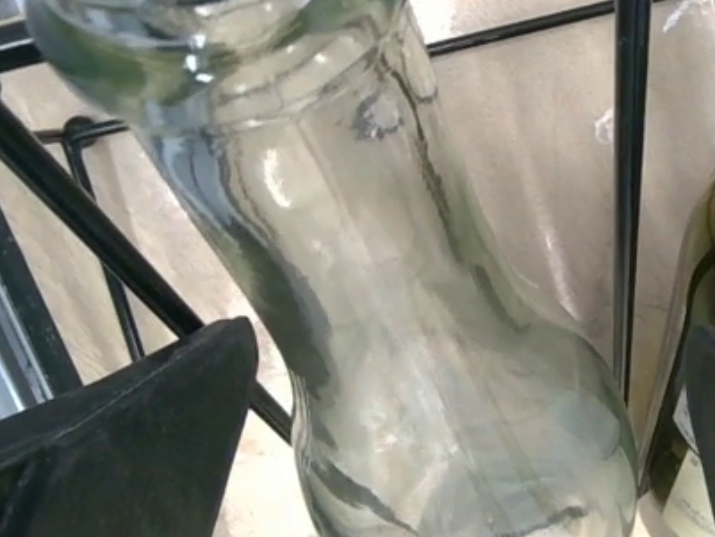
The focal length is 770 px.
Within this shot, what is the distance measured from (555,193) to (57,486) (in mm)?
236

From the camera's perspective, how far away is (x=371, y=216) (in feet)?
0.319

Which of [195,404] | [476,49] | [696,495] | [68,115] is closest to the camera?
[195,404]

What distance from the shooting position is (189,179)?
8.7cm

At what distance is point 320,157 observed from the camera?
0.285 ft

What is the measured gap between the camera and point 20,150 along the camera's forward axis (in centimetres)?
10.7

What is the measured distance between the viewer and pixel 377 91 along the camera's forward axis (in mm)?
83

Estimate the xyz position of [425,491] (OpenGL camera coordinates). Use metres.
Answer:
(0.013, -0.042, -0.148)

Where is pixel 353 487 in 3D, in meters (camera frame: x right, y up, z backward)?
(0.000, -0.041, -0.150)

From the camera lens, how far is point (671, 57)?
0.911 feet

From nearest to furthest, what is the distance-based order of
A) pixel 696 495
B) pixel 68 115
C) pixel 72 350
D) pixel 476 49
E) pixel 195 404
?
pixel 195 404, pixel 696 495, pixel 476 49, pixel 68 115, pixel 72 350

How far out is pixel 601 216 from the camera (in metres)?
0.295

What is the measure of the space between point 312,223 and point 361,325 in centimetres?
2.4

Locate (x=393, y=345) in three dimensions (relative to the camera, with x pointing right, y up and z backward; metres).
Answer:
(0.006, -0.011, -0.119)

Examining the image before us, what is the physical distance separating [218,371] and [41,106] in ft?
0.679

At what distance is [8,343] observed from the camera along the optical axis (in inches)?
13.05

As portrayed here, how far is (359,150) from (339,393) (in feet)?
0.171

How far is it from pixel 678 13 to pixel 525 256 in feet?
0.368

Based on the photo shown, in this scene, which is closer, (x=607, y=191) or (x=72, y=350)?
(x=607, y=191)

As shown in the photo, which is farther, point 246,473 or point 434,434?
point 246,473

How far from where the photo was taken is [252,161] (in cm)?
8.5

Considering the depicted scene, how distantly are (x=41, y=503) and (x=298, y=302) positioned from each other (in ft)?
0.119

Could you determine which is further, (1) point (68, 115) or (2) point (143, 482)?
(1) point (68, 115)
